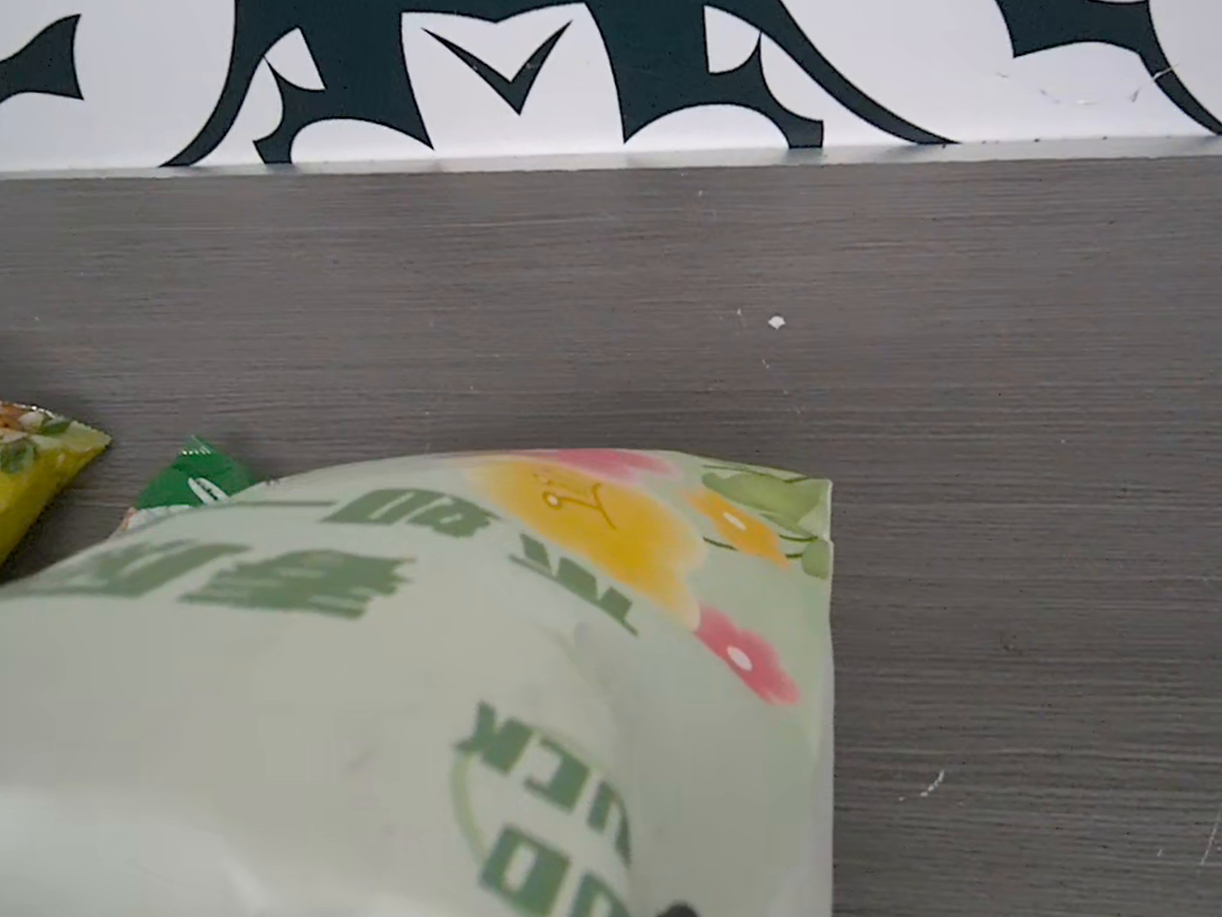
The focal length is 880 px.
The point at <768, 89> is 1.8 cm above the work surface.
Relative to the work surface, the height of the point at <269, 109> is 1.7 cm.
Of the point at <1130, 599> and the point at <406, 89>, the point at <1130, 599> is lower.
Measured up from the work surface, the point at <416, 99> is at 1.9 cm.
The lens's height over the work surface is 33.5 cm.
